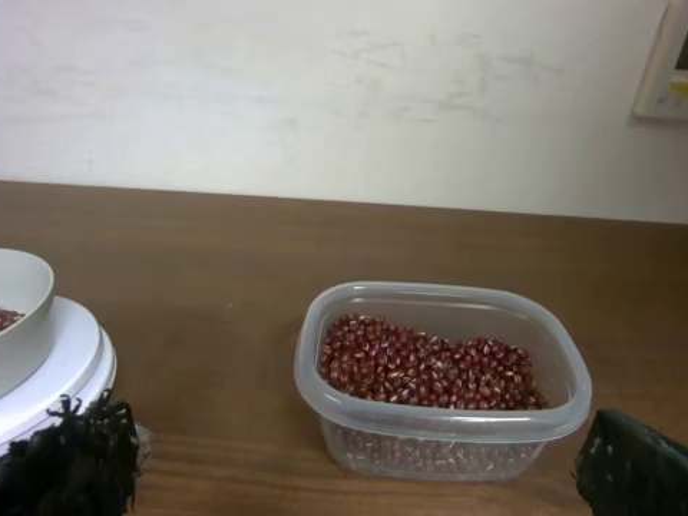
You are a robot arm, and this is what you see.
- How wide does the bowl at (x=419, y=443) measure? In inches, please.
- 6.1 inches.
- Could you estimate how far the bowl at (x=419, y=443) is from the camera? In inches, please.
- 9.6 inches.
